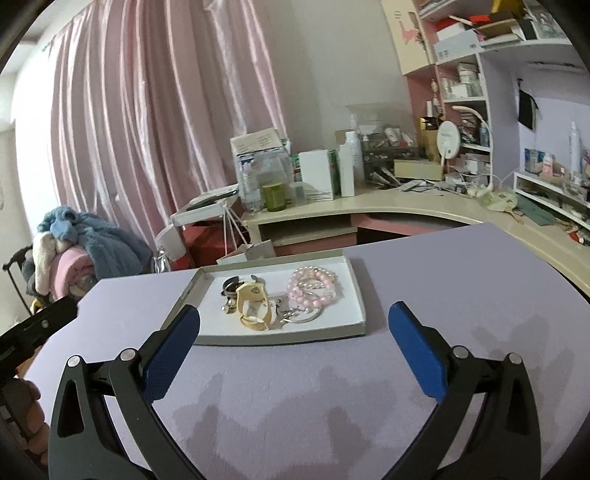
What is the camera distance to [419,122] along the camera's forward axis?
3.209ft

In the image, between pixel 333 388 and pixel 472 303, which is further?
pixel 472 303

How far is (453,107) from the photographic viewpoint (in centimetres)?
57.6

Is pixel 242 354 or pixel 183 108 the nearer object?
pixel 242 354

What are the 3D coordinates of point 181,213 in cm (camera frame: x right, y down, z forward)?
(-39.3, -9.3, 71.6)

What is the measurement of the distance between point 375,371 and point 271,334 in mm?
131

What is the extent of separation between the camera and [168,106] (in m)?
0.881

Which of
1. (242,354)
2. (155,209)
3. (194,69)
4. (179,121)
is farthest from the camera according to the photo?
(155,209)

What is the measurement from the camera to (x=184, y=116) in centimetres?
87.0

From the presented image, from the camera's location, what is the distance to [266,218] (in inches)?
30.05

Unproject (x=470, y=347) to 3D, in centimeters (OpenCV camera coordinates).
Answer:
(21.3, 13.0, 19.1)

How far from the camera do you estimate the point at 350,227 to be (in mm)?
813

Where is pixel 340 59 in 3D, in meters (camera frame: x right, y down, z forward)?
(0.234, -0.917, 0.871)

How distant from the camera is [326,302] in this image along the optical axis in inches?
12.68

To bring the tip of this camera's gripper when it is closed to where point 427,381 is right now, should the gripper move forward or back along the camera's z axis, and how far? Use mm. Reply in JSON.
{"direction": "back", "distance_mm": 67}

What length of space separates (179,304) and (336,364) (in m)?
0.274

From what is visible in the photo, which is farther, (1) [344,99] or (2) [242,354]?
(1) [344,99]

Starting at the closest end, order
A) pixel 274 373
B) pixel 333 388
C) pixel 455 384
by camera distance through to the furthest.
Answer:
pixel 455 384
pixel 333 388
pixel 274 373

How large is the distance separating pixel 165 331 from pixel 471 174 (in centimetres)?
107.7

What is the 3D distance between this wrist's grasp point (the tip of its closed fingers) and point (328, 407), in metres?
0.145

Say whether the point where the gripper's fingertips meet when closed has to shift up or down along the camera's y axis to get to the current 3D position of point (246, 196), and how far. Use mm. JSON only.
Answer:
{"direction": "up", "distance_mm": 192}

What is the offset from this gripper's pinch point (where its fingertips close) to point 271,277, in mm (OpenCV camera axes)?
(-43, 33, 286)

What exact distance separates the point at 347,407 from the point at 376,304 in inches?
6.36

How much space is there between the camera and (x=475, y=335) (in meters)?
0.203

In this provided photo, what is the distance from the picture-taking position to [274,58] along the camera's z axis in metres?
0.785

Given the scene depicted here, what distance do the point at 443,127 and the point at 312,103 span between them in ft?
2.052

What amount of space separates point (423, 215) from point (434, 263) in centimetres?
40.0
